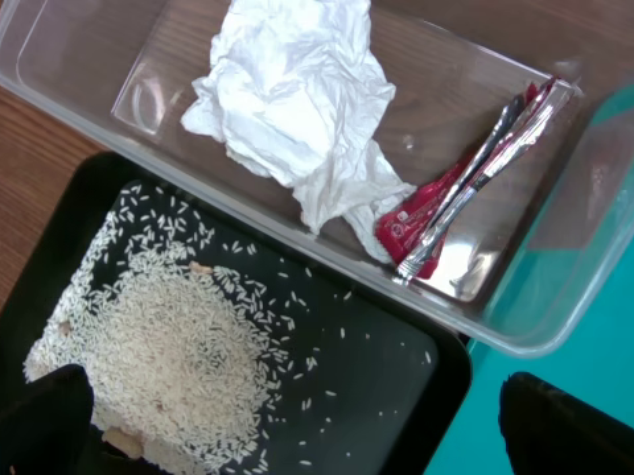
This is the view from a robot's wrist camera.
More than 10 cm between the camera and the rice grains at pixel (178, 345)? Yep
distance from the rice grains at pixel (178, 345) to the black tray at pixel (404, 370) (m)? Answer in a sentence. The distance of the rice grains at pixel (178, 345) from the black tray at pixel (404, 370) is about 0.153 m.
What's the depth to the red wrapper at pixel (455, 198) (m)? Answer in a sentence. In camera coordinates, the red wrapper at pixel (455, 198) has a depth of 0.248 m.
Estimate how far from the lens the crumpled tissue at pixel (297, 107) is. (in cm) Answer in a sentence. From the viewpoint of this photo, the crumpled tissue at pixel (297, 107) is 26.5 cm away.
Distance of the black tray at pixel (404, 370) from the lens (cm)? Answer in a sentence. The distance from the camera to the black tray at pixel (404, 370) is 28.0 cm.
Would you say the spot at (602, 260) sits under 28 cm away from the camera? Yep
